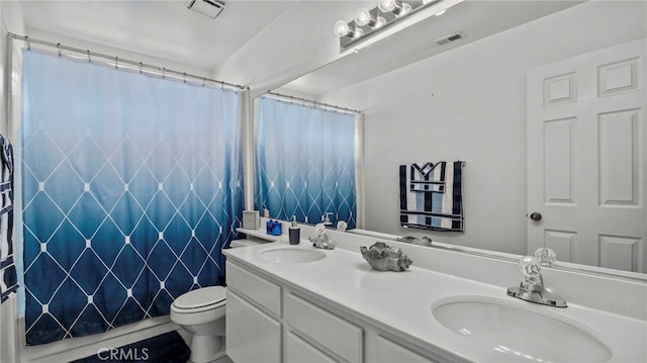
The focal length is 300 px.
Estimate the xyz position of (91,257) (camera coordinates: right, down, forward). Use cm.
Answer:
(-149, 49, 196)

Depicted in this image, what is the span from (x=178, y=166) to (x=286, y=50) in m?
1.17

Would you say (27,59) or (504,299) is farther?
(27,59)

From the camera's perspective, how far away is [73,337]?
191cm

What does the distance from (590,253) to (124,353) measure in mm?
2622

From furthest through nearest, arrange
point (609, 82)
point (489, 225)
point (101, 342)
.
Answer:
point (101, 342), point (489, 225), point (609, 82)

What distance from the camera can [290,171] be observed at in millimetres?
2262

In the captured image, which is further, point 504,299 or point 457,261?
point 457,261

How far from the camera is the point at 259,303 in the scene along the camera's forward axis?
1.41m

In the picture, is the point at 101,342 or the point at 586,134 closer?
the point at 586,134

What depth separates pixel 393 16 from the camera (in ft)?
4.84

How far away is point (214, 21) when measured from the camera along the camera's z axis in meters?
2.19

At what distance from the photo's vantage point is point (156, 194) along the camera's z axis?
2.18 m

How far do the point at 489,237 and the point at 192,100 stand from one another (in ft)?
7.10

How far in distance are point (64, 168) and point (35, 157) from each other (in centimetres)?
14

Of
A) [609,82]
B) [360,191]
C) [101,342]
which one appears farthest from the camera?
[101,342]

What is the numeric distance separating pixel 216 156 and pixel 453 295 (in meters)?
1.99

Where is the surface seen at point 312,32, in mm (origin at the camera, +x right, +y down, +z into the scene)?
(-69, -972, 1993)

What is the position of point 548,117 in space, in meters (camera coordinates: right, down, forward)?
(0.74, -0.21, 1.00)

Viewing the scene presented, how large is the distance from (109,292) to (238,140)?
1.39m

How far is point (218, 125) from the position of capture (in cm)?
243

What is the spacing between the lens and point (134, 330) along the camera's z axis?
2172 millimetres

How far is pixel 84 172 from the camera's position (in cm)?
193
